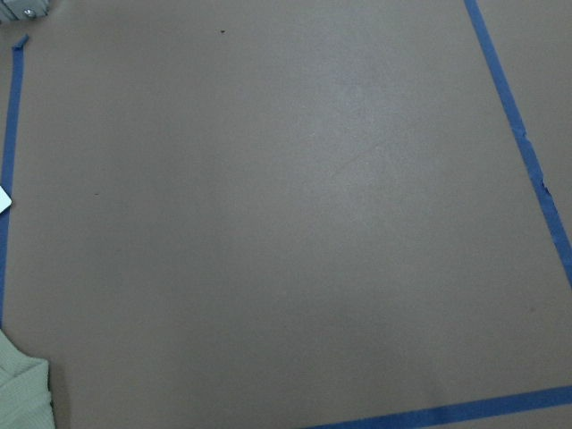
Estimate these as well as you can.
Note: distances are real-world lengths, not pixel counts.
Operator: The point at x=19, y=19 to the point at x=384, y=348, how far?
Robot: Looks like 42.1 cm.
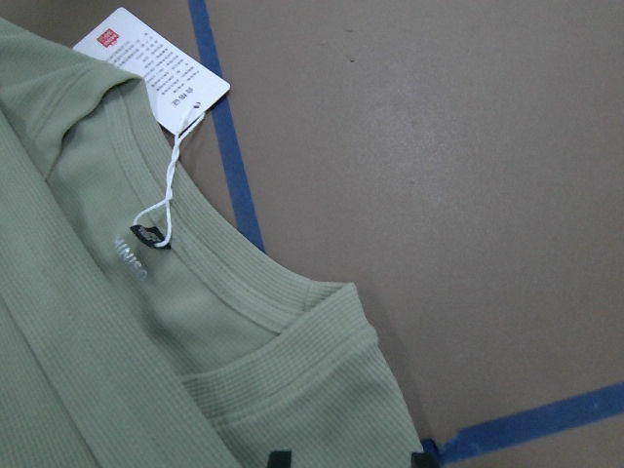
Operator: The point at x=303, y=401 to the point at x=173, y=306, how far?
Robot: Looks like 7.0 cm.
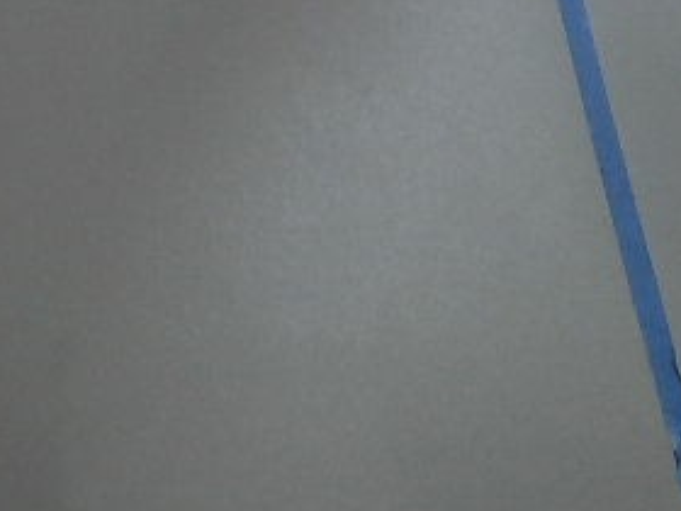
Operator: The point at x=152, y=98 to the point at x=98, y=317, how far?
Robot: Looks like 5.9 cm.
